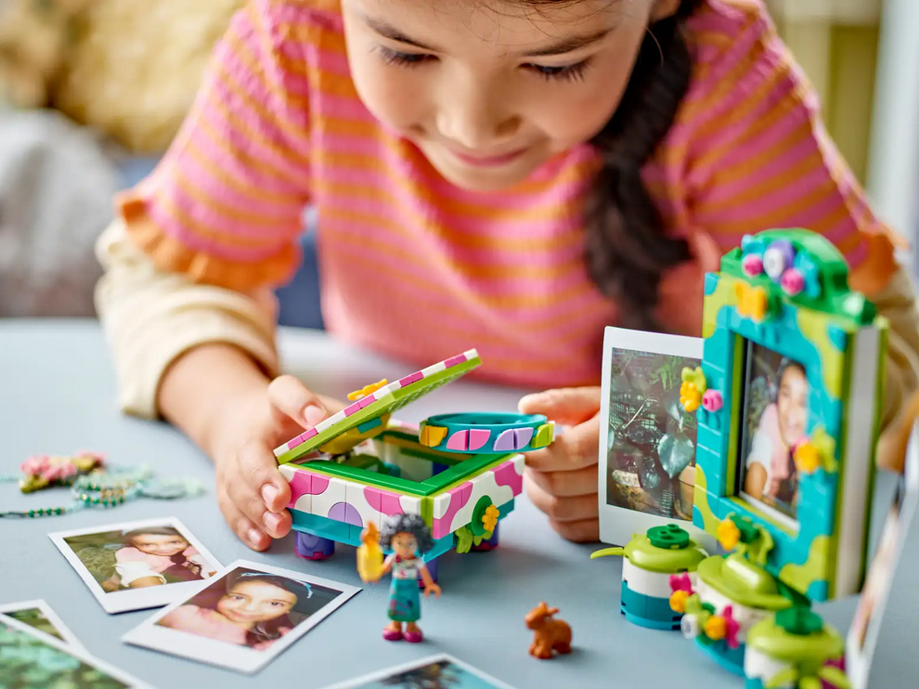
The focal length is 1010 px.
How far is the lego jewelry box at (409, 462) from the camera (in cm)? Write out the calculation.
Endpoints: (303, 557), (543, 415)
Actual size ≈ 16.8 cm
Size in the image = sqrt((543 - 303)^2 + (557 - 415)^2) = 279 px
Depth = focal length * actual size / size in the image = 1010 * 16.8 / 279 = 60.8 cm
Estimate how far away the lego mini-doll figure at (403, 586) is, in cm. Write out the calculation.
Endpoints: (397, 515), (416, 642)
Actual size ≈ 6.8 cm
Size in the image = sqrt((416 - 397)^2 + (642 - 515)^2) = 128 px
Depth = focal length * actual size / size in the image = 1010 * 6.8 / 128 = 53.7 cm
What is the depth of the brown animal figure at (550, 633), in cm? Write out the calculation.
Endpoints: (543, 601), (543, 659)
Actual size ≈ 3.0 cm
Size in the image = 659 - 601 = 58 px
Depth = focal length * actual size / size in the image = 1010 * 3.0 / 58 = 52.2 cm
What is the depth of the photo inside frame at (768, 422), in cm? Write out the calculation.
Endpoints: (779, 353), (769, 516)
Actual size ≈ 7.9 cm
Size in the image = sqrt((779 - 769)^2 + (516 - 353)^2) = 163 px
Depth = focal length * actual size / size in the image = 1010 * 7.9 / 163 = 49.0 cm
